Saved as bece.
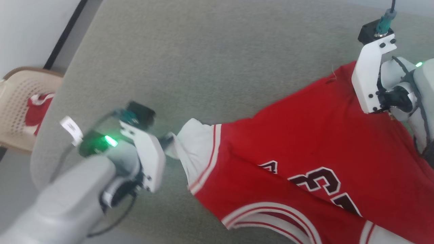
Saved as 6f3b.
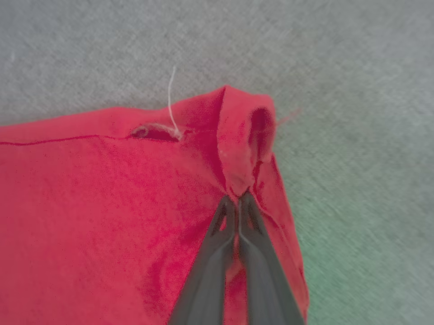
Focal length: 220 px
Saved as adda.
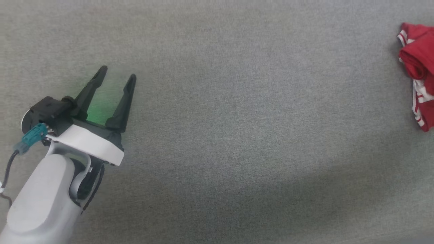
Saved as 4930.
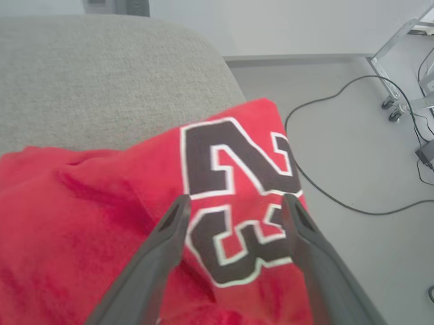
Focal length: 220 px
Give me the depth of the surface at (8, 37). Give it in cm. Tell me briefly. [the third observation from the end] Maybe 11.4 centimeters.
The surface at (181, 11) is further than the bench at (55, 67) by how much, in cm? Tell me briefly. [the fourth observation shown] Close to 28.9 centimeters.
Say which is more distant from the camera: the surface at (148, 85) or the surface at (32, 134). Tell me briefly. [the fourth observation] My answer is the surface at (148, 85).
